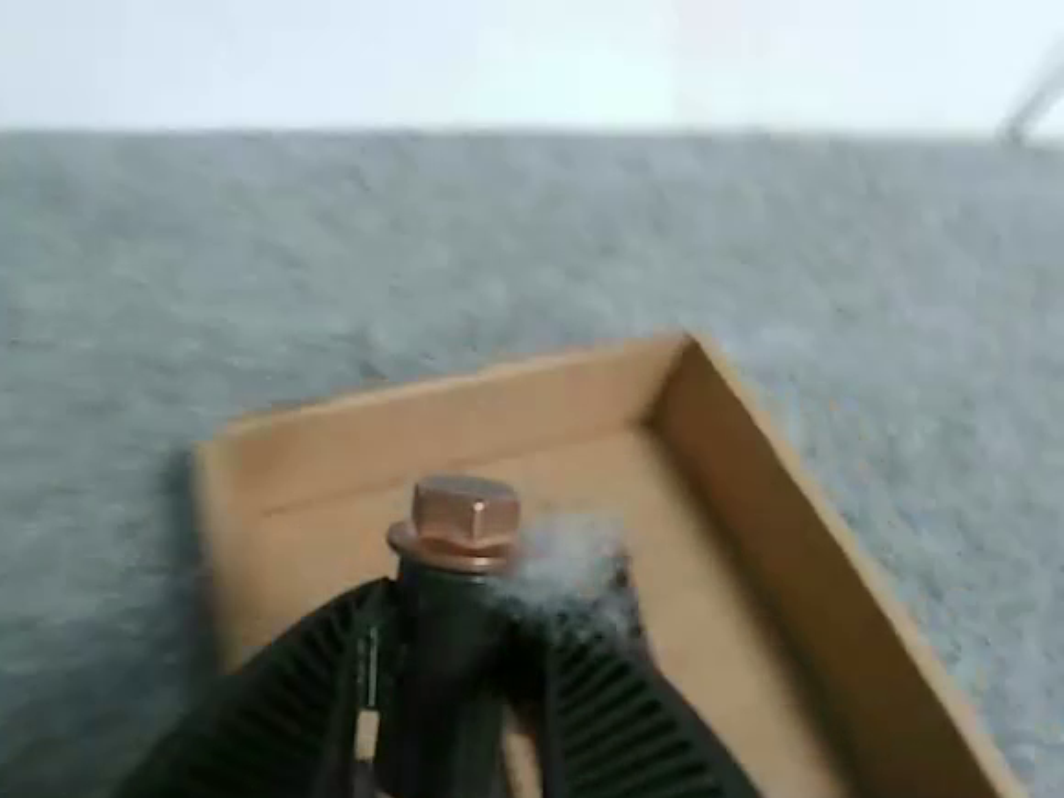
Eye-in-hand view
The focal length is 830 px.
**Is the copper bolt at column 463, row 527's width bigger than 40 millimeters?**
Nope

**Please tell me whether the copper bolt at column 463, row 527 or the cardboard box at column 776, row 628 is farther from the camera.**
cardboard box

